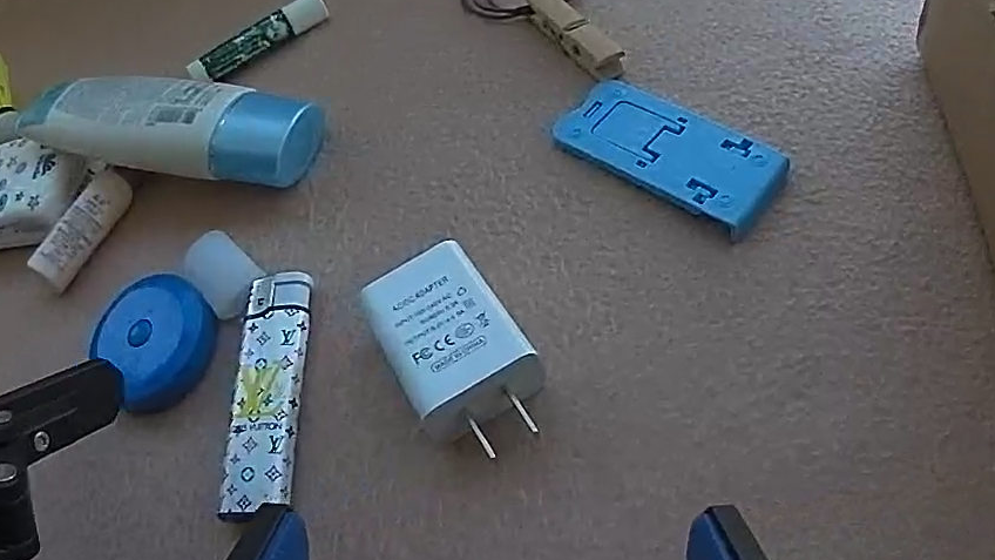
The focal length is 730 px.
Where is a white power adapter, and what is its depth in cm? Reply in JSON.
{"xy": [461, 358], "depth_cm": 18.9}
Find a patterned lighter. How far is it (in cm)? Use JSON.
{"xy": [258, 459], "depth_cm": 19.9}
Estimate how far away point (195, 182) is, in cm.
27.7
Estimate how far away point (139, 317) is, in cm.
23.0
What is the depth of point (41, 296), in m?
0.27
